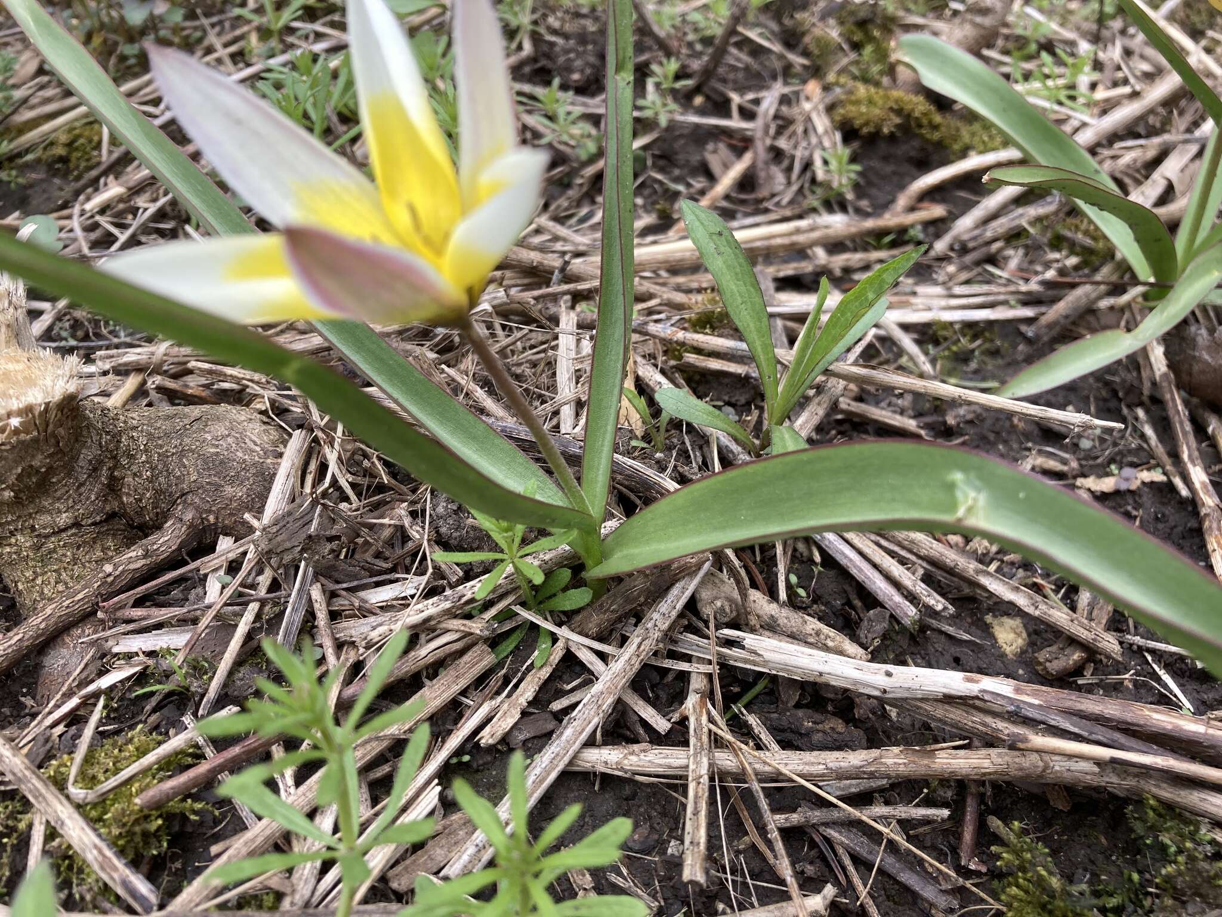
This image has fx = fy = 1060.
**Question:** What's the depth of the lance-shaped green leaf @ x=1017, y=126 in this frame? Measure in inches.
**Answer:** 9.7 inches

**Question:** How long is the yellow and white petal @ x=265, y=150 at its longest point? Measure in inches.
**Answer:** 1.5 inches

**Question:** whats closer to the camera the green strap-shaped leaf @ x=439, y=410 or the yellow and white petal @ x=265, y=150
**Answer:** The yellow and white petal

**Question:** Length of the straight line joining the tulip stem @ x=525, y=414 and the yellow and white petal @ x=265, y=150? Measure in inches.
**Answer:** 2.0 inches

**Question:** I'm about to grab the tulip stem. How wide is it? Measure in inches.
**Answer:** 0.1 inches

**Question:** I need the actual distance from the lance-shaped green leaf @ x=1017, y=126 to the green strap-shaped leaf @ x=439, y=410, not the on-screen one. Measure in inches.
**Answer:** 6.1 inches

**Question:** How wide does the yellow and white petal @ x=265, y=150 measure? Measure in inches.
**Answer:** 0.4 inches

